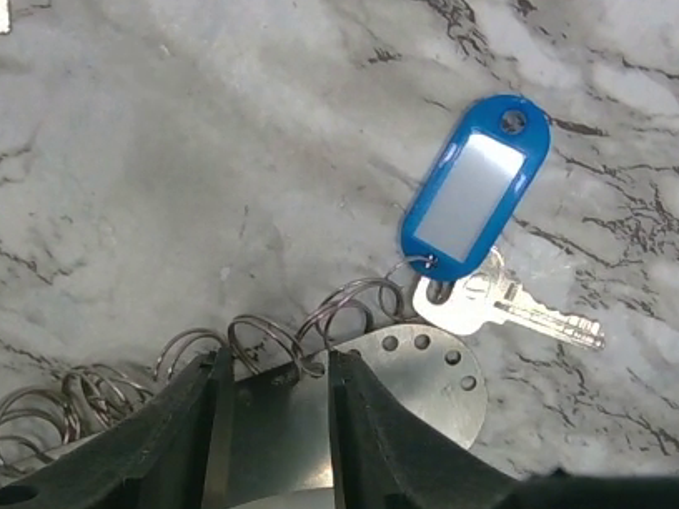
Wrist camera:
**Question:** Teleop here, how wide is the blue key so I can set the jaws?
**Answer:** 2.2 cm

**Question:** From where this photo was taken, how far away is the blue key?
**Answer:** 16.1 cm

